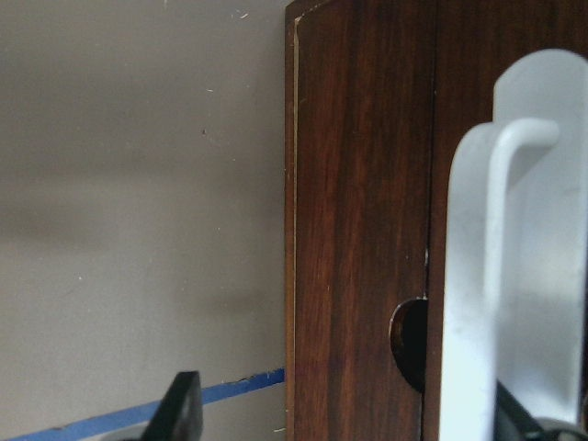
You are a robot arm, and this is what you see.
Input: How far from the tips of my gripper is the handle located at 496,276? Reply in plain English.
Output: From the fingertips, the distance to the handle located at 496,276 comes to 7.8 cm.
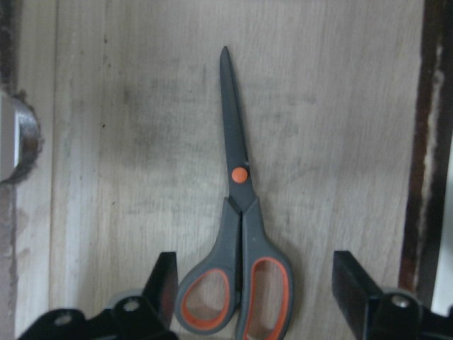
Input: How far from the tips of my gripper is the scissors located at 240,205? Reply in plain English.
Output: From the fingertips, the distance to the scissors located at 240,205 comes to 5.6 cm.
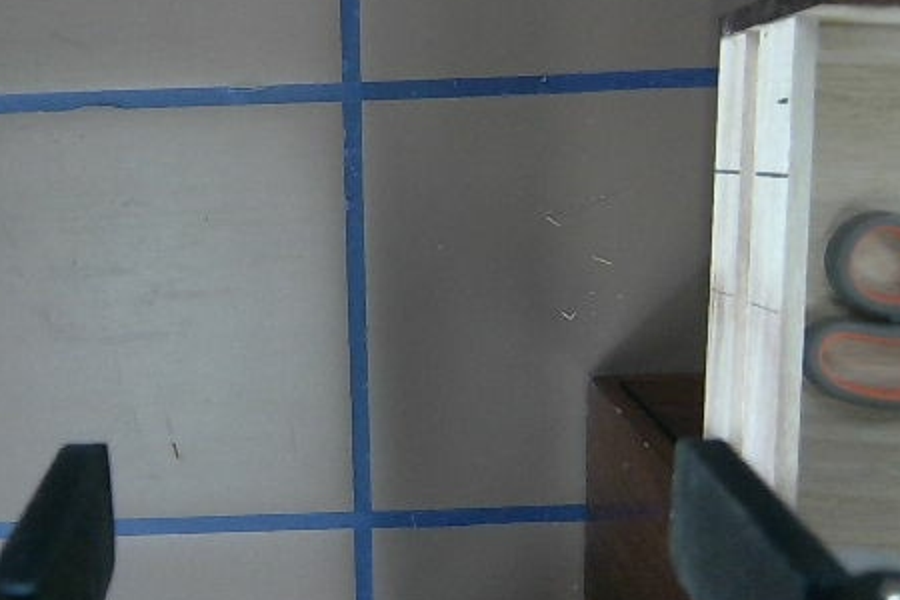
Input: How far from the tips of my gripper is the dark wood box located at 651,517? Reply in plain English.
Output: From the fingertips, the distance to the dark wood box located at 651,517 comes to 29.7 cm.
